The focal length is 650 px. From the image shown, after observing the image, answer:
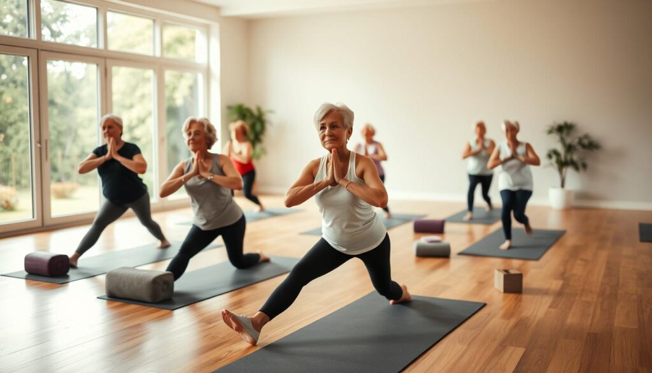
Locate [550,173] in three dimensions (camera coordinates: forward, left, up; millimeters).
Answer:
(8805, -3027, 180)

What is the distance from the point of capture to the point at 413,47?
369 inches

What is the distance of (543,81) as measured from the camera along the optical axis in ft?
28.6

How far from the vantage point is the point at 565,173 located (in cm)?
858

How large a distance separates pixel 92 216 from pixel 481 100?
5.30 m

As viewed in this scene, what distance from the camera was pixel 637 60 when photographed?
27.1 ft

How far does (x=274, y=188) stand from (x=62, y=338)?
24.5 ft

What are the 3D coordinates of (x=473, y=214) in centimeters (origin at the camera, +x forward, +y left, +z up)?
(772, -174, -33)

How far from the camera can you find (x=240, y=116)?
9695 mm

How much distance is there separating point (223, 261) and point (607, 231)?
3.92 metres

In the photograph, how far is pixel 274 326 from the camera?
337 centimetres

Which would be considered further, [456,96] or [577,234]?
[456,96]

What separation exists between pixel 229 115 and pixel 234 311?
629 centimetres

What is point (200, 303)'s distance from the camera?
3.81m

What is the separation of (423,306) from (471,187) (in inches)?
154

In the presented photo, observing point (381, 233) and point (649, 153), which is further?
point (649, 153)

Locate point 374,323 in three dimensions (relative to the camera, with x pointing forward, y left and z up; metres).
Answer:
(3.38, -0.25, -0.71)

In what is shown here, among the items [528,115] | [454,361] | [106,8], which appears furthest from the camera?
[528,115]

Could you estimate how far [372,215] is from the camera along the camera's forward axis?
3223 mm

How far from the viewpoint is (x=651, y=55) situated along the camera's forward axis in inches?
323

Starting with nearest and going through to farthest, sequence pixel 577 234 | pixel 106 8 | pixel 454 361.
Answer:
pixel 454 361
pixel 577 234
pixel 106 8

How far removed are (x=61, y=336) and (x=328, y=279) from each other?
182cm

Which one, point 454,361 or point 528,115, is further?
point 528,115
